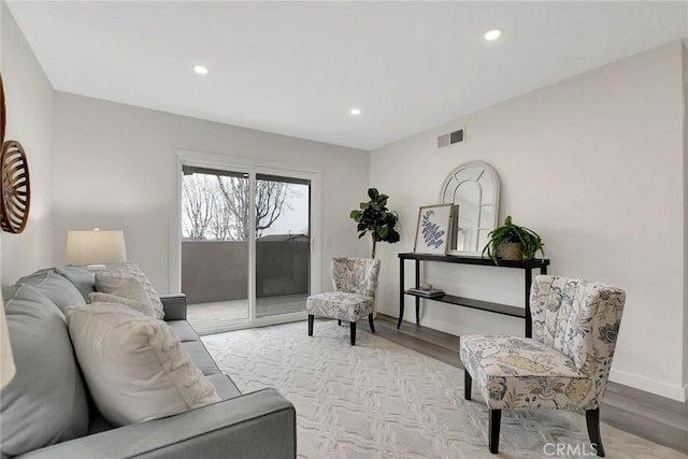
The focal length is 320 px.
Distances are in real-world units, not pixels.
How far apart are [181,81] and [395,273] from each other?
11.0 feet

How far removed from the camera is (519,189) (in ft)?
10.1

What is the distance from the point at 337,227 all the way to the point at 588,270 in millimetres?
2941

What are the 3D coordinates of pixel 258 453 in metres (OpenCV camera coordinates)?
(-0.25, 0.64, 0.91)

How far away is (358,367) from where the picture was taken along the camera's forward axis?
2758 mm

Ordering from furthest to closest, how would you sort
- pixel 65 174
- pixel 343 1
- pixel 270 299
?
pixel 270 299 > pixel 65 174 > pixel 343 1

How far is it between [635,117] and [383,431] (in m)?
2.87

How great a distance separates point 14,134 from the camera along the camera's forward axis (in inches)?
77.0

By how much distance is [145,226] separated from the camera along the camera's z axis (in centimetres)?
333

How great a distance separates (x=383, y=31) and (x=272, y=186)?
8.37 ft

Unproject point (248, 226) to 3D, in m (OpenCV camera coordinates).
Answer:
(-1.20, -0.04, 3.99)

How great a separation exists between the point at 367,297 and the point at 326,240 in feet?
3.98

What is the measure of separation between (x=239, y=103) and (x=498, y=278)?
3.17 meters

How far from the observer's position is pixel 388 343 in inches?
133

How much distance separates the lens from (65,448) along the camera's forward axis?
761 millimetres

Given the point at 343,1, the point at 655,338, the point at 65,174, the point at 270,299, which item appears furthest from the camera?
the point at 270,299

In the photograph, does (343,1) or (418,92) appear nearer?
(343,1)

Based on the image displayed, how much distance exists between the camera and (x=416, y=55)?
235 cm

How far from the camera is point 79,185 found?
3004mm

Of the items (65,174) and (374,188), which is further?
(374,188)

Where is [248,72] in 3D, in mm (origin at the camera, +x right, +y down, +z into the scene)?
(-783, -1291, 2600)

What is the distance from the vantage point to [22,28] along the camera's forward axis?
2.05 m

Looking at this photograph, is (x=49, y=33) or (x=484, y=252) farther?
(x=484, y=252)
